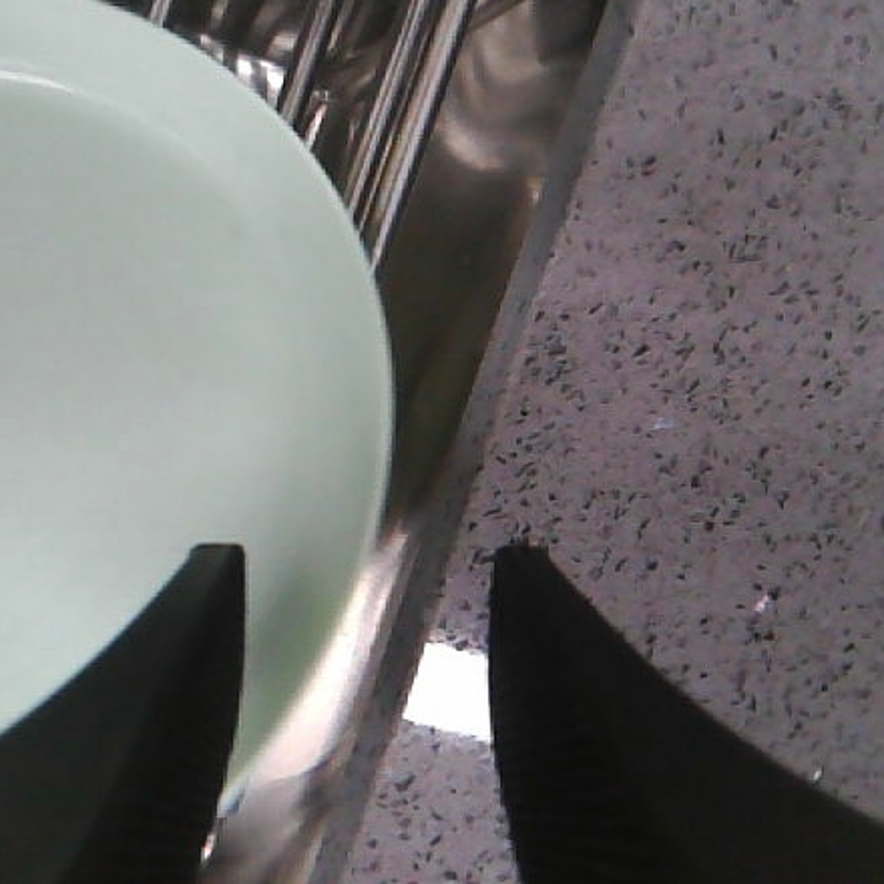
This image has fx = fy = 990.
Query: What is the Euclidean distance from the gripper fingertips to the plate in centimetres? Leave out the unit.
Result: 9.6
